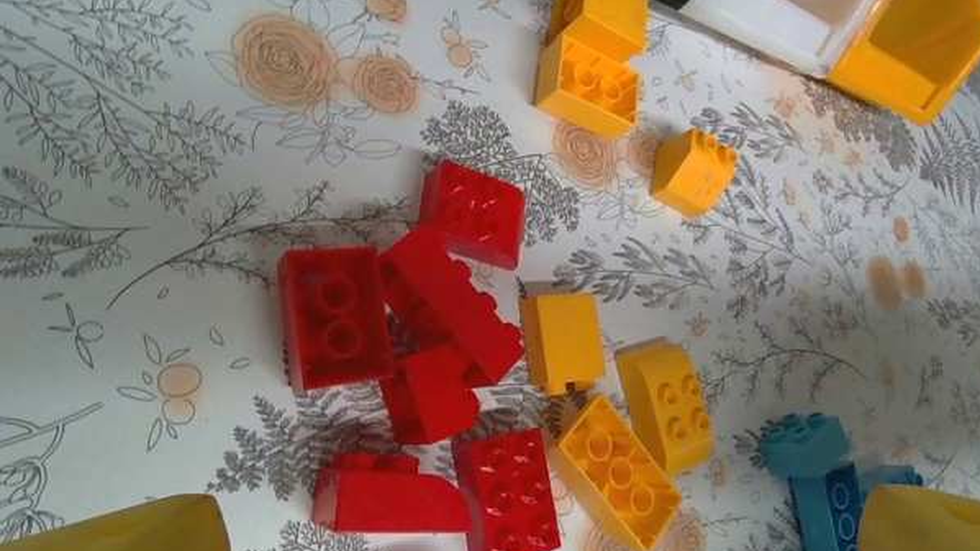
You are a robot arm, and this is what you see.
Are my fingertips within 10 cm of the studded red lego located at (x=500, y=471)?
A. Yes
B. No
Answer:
B.
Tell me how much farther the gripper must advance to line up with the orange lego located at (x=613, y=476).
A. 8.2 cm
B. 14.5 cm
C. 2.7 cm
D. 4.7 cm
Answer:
B.
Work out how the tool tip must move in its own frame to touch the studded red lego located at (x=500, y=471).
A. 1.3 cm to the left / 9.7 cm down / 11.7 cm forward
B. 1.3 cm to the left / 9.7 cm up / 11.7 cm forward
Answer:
A.
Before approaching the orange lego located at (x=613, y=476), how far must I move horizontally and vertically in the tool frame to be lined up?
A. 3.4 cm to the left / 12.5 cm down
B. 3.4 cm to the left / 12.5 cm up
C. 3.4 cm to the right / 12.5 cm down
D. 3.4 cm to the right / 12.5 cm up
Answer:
C.
